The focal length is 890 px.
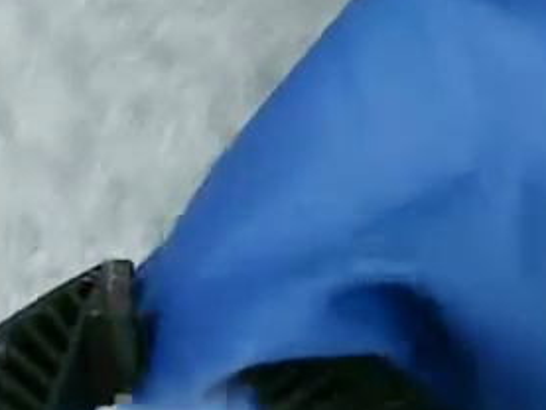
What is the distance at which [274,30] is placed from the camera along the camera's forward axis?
0.580 ft

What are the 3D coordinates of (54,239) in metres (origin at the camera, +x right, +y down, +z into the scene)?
(-0.045, 0.007, 0.183)

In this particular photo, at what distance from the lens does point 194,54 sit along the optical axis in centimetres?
17.6

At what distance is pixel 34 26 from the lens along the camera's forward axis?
171mm

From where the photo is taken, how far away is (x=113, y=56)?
0.174 m

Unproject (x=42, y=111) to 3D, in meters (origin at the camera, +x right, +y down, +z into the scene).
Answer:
(-0.046, -0.019, 0.176)

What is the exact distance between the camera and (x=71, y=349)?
11.1cm

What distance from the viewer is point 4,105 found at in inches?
6.87

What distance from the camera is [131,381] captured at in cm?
12.2

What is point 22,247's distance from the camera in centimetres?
18.3

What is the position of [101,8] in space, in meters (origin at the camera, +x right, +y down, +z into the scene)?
(-0.033, -0.038, 0.171)

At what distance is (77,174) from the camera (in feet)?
0.591
